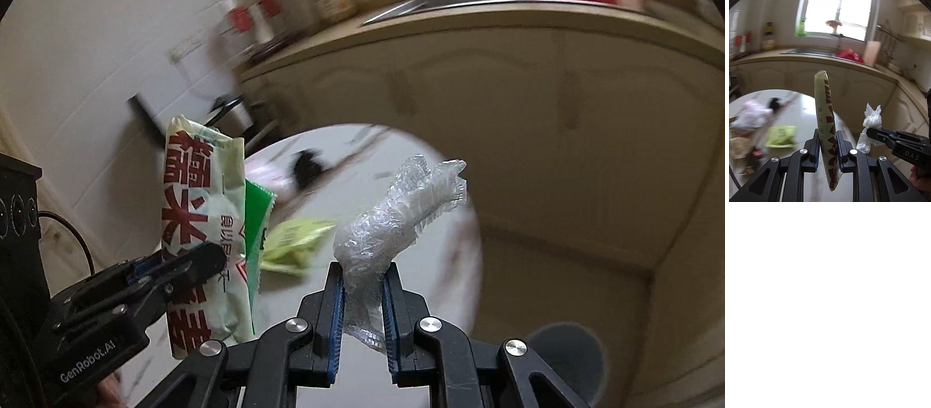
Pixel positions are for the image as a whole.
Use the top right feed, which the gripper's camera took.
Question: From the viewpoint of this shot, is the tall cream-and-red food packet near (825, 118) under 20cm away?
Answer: yes

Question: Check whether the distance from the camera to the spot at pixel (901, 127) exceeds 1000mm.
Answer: no

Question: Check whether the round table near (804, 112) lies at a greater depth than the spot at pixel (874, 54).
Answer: no

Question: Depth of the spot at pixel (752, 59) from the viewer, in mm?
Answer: 693mm from the camera.

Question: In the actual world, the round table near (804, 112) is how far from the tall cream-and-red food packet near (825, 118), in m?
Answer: Estimated: 0.319m.

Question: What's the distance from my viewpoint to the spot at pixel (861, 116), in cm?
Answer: 105.8cm.

